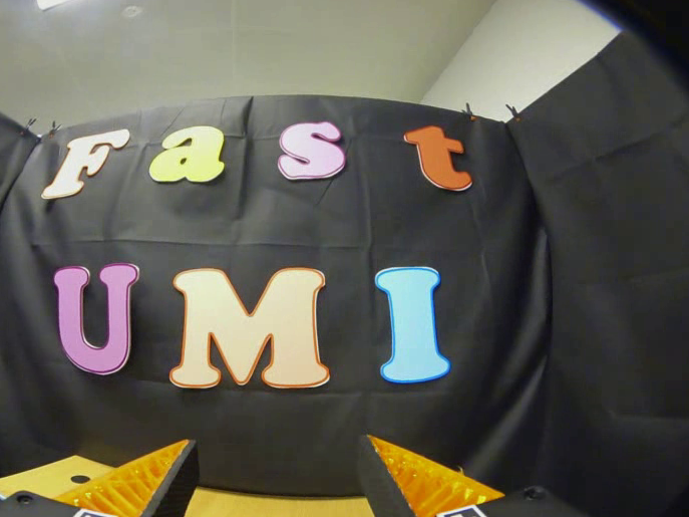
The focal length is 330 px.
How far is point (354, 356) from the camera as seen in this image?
0.71 metres

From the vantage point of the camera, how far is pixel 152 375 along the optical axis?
23.64 inches

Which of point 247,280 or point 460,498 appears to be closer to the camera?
point 460,498

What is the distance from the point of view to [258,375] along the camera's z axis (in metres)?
0.65

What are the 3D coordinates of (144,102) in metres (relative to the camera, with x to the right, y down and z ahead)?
(-1.560, -1.598, 2.052)

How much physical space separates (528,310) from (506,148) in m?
0.66

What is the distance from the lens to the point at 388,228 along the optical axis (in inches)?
33.49

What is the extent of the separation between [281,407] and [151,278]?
1.546ft

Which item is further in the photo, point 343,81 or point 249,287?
point 343,81

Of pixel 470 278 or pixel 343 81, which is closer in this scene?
pixel 470 278

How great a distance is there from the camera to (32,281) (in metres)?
0.60

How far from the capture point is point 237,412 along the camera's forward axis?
0.61m

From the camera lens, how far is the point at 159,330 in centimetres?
64.2

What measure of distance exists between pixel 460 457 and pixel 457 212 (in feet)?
2.52

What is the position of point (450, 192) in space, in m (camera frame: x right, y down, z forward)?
(0.325, -0.230, 0.919)

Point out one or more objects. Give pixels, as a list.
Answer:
- cloth wall [592, 282]

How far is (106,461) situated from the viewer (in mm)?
513

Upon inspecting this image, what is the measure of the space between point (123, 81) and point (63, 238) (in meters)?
2.10
